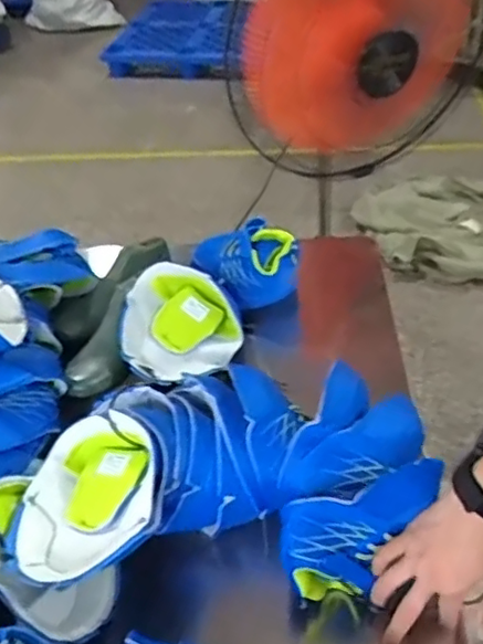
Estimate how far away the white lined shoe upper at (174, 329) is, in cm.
87.3
